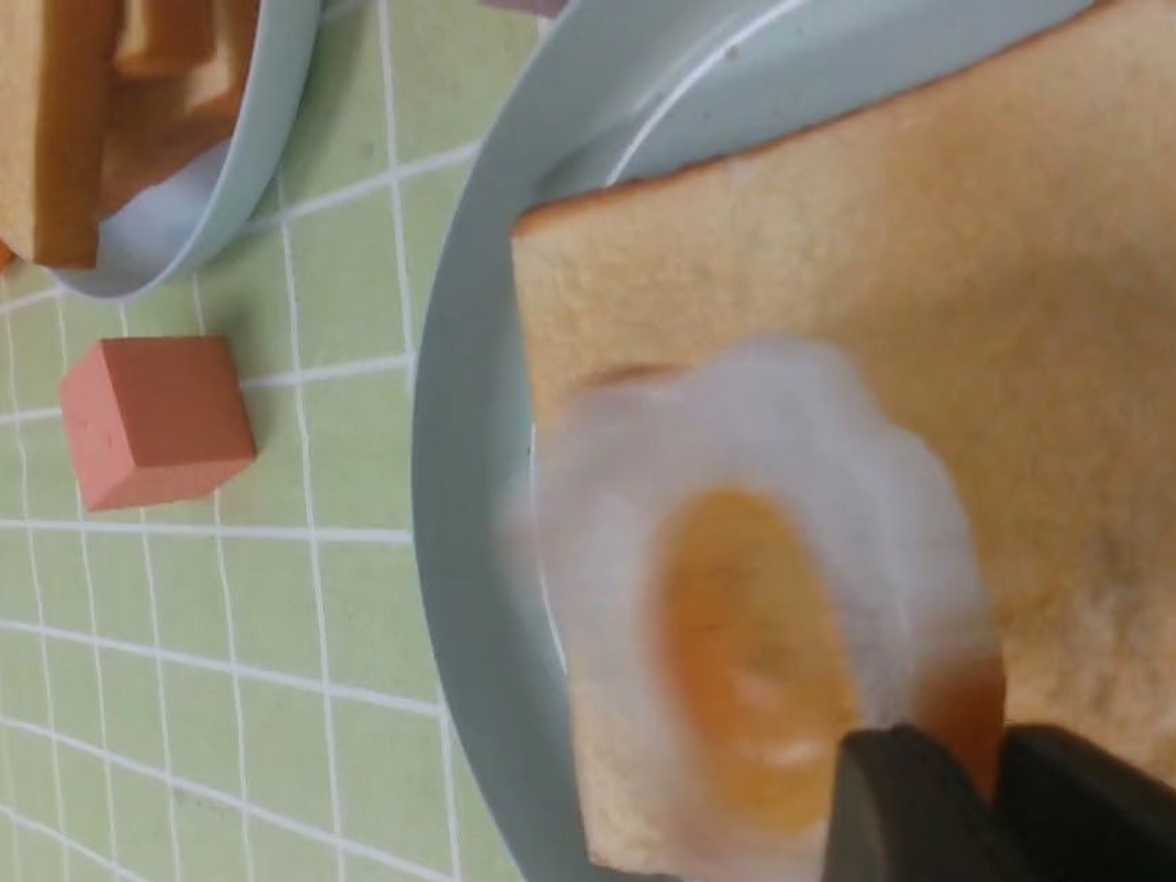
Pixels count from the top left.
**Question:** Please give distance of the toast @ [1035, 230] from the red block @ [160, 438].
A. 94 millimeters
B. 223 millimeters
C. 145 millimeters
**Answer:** B.

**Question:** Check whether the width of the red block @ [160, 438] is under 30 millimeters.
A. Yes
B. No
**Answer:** B.

